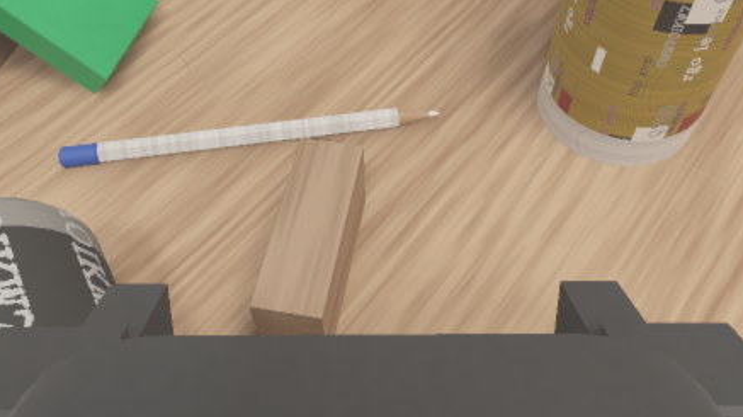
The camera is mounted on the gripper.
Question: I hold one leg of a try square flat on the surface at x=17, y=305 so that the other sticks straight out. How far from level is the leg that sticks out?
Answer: ~61 deg

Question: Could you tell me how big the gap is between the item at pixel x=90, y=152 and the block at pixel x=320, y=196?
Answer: ~1.0 inches

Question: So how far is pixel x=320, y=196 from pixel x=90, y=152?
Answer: ~4.0 inches

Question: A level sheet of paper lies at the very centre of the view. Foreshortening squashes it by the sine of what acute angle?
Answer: ~55 deg

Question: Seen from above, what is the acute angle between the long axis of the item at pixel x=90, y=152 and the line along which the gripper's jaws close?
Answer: ~8 deg

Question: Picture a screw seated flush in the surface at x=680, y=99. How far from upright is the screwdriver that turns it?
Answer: ~90 deg

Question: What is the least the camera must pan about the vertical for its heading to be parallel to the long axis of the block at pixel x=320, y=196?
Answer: ~11 deg

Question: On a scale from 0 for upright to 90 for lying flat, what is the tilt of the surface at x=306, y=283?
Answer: ~90 deg

